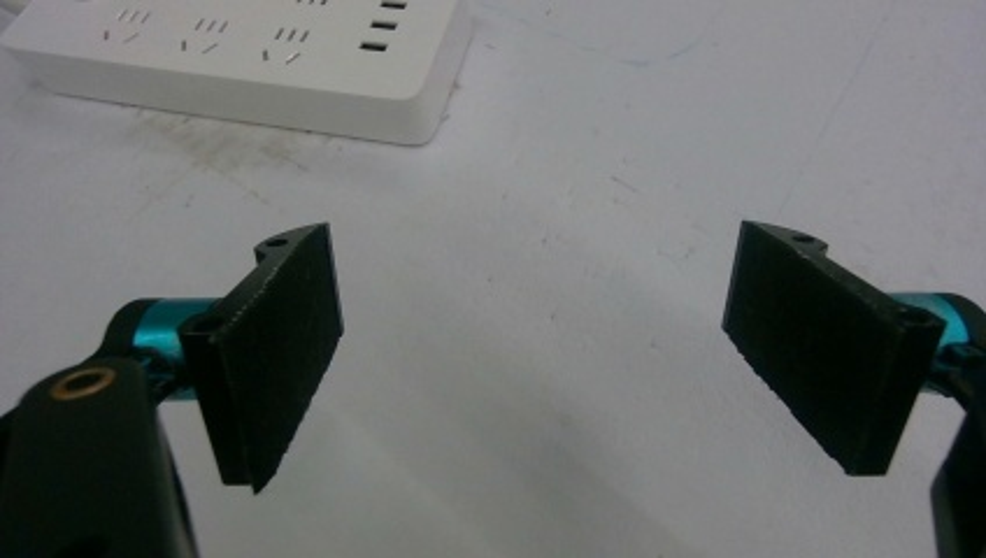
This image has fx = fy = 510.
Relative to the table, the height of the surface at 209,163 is 0cm.
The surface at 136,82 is 2cm above the table.
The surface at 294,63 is 3cm above the table.
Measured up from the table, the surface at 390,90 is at 3cm.
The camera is 18cm above the table.
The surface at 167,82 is 2cm above the table.
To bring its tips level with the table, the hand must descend 8cm.
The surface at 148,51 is 3cm above the table.
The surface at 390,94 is 3cm above the table.
